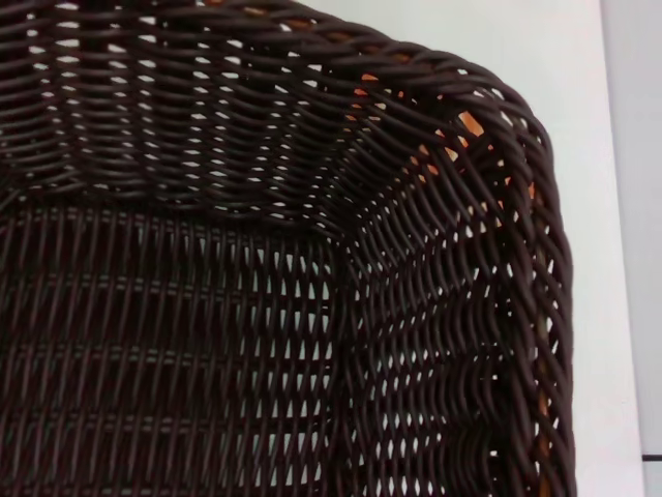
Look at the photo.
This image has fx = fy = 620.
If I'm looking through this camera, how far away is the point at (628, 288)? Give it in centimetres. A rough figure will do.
44 centimetres
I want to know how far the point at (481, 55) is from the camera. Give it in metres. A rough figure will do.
0.45 metres
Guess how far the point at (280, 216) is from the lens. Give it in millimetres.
321 millimetres
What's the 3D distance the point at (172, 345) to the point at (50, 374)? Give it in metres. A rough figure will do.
0.05 metres
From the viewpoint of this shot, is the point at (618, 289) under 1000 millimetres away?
yes
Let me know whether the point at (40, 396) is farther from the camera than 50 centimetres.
no
